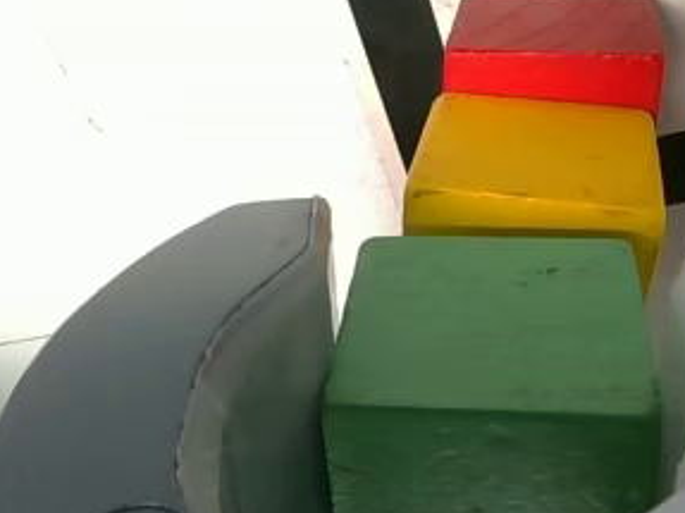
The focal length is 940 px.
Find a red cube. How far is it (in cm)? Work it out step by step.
Location: (535, 44)
Edges: (452, 33), (661, 55)
Apparent span = √((661 − 452)² + (55 − 33)²) = 210 px
Real span ≈ 3.9 cm
Depth = focal length × real span ÷ apparent span = 940 × 3.9 ÷ 210 = 17.5 cm
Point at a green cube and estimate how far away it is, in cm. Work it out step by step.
Location: (492, 399)
Edges: (322, 411), (658, 391)
Apparent span = √((658 − 322)² + (411 − 391)²) = 337 px
Real span ≈ 3.8 cm
Depth = focal length × real span ÷ apparent span = 940 × 3.8 ÷ 337 = 10.6 cm
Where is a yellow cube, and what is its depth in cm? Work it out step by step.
Location: (504, 163)
Edges: (418, 146), (662, 205)
Apparent span = √((662 − 418)² + (205 − 146)²) = 251 px
Real span ≈ 4.1 cm
Depth = focal length × real span ÷ apparent span = 940 × 4.1 ÷ 251 = 15.4 cm
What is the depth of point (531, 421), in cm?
10.4
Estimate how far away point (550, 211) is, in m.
0.144
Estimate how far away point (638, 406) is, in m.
0.102
